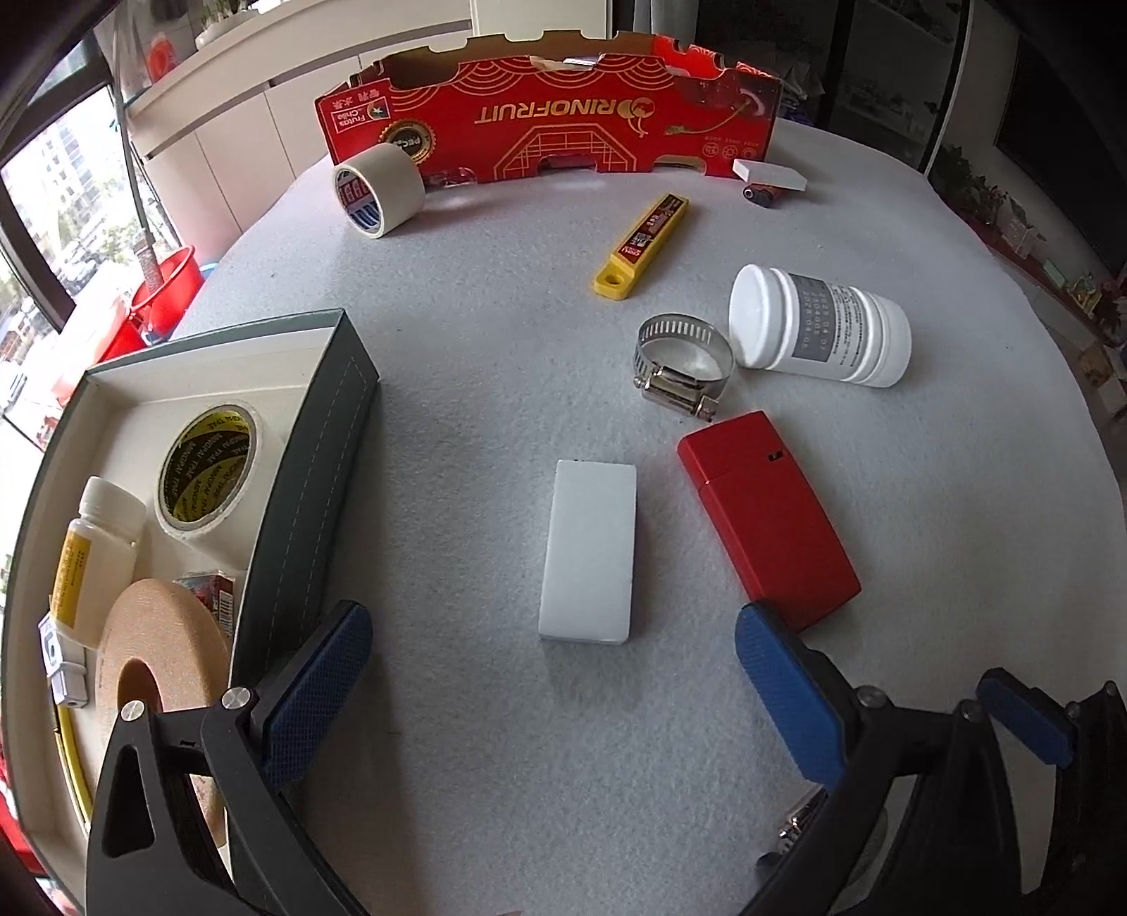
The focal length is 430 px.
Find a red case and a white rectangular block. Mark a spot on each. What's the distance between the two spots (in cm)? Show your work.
Red case: at (784, 548), depth ≈ 10.8 cm
White rectangular block: at (589, 564), depth ≈ 11.0 cm
Offset across the image ≈ 5.6 cm
Depth offset = 11.0 - 10.8 = 0.2 cm
Total distance = sqrt(offset across the image^2 + depth offset^2) = sqrt(5.6^2 + 0.2^2) = 5.6 cm
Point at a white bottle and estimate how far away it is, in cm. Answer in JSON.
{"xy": [788, 323], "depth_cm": 12.1}
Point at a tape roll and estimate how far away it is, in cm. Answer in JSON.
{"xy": [377, 186], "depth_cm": 16.7}
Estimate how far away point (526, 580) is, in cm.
11.9
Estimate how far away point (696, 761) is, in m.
0.094
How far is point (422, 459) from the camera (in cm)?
13.7
